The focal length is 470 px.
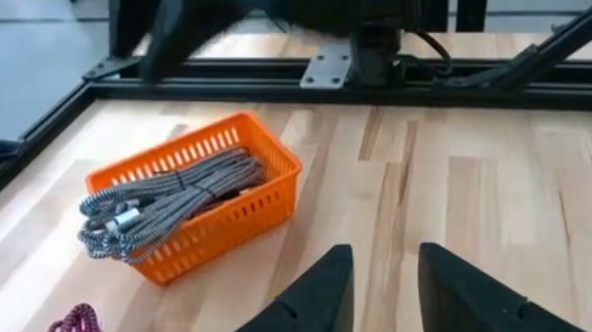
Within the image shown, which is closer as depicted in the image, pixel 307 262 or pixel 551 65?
pixel 307 262

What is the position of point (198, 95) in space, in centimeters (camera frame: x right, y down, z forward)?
(-11.6, -8.5, 57.9)

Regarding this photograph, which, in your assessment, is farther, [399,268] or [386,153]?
[386,153]

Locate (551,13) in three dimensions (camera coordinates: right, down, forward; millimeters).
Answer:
(1261, -757, 2190)

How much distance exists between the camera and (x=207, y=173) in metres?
0.398

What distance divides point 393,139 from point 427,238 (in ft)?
0.440

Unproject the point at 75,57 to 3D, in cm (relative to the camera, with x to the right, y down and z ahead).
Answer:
(-122.1, -60.1, 272.7)

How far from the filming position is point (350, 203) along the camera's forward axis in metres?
0.408

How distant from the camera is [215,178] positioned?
1.287 feet

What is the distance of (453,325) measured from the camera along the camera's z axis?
76 mm

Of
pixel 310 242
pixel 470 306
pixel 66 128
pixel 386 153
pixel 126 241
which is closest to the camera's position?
pixel 470 306

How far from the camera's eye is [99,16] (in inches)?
123.96

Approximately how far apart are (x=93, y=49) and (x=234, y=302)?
2.772 metres

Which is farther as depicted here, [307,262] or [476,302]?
[307,262]

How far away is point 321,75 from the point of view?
1.769ft

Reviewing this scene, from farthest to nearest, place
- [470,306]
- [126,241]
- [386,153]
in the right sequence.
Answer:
[386,153] > [126,241] > [470,306]

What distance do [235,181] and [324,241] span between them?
90 millimetres

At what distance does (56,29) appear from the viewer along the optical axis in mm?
3095

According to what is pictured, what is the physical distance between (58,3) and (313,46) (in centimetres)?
339.2

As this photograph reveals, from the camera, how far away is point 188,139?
1.372 feet

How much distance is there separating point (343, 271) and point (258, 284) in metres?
0.284

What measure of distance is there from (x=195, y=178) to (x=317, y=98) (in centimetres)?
19.8

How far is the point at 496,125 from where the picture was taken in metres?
0.458
